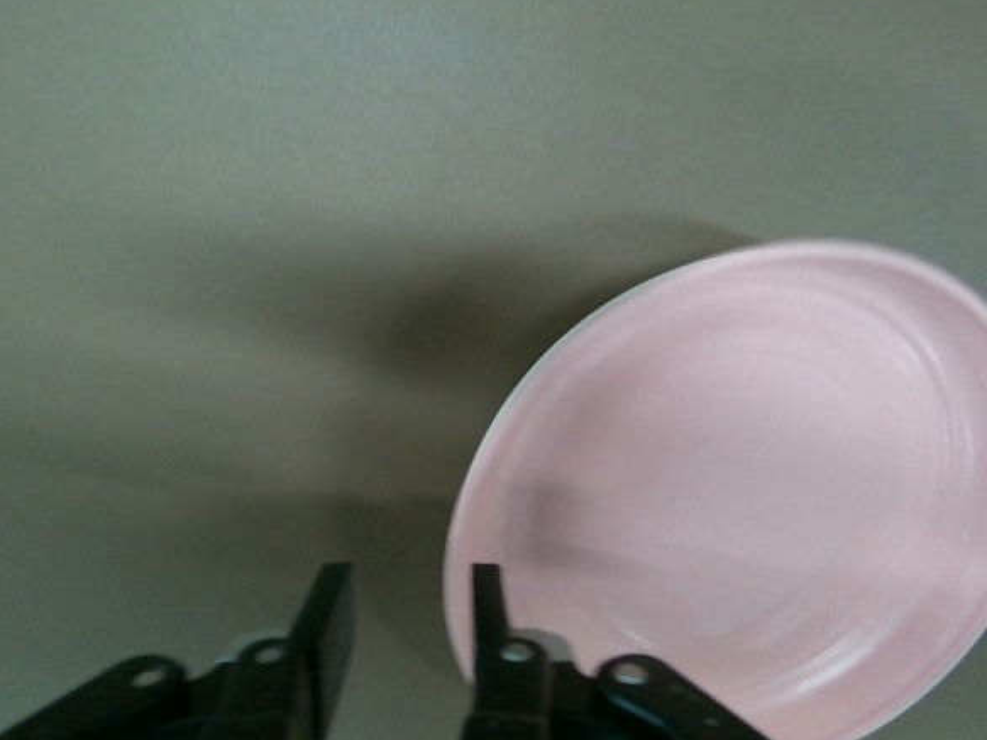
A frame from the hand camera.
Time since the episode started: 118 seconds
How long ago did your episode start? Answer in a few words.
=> 118 seconds ago
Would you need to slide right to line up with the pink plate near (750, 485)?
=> Yes.
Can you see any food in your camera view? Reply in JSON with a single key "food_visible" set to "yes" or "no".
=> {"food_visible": "no"}
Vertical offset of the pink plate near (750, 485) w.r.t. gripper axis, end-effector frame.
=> 0.012m up.
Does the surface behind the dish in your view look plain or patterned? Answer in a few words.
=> Plain, no pattern
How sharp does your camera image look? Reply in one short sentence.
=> The image looks soft and slightly blurry.
